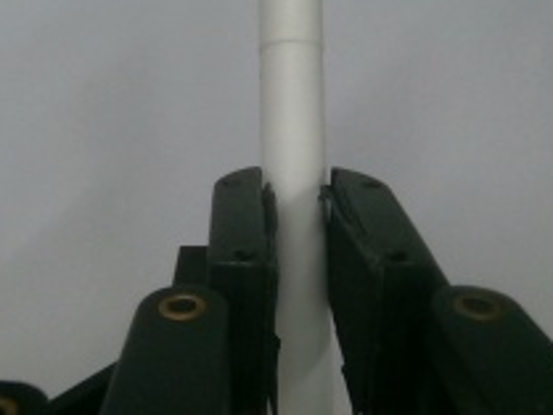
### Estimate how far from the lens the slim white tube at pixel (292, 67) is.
0.110 m

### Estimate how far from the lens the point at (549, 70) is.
0.202 m

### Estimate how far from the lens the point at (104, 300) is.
0.169 m

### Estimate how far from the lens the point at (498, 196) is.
0.184 m

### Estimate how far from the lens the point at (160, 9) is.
0.208 m

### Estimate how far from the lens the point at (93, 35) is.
0.203 m

